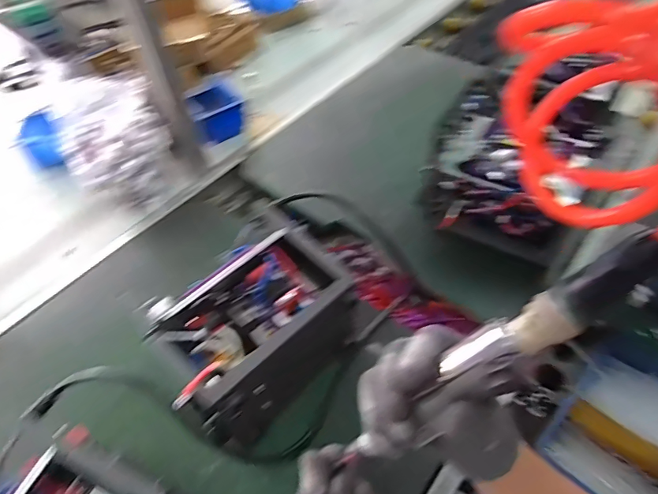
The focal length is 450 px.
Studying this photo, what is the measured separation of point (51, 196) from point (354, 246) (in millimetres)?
592

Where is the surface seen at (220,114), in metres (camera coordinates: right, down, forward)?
(-0.218, -0.267, 0.896)

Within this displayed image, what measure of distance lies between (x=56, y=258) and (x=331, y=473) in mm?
621

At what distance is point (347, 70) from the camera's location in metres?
1.298

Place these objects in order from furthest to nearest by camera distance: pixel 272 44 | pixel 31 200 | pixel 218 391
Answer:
pixel 272 44
pixel 31 200
pixel 218 391

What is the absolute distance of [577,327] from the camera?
241 millimetres

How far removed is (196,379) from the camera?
0.438 meters

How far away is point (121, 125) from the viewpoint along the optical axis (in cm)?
75.3

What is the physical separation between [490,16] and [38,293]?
130.0 centimetres

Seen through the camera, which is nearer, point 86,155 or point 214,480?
point 214,480

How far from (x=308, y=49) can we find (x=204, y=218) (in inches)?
24.80

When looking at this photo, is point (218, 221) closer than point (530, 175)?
No

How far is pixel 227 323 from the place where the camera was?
0.500 meters

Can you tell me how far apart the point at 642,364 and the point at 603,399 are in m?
0.098

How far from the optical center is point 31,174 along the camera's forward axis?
94.5cm

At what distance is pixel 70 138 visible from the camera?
754mm

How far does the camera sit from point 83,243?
77.2 cm

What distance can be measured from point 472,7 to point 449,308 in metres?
1.004

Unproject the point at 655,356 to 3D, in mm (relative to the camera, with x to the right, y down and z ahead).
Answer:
(451, 151, 618)

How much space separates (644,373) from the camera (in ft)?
2.103

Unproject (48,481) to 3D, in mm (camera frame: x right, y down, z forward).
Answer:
(-261, 219, 416)

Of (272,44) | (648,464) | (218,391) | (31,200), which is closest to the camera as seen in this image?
(218,391)
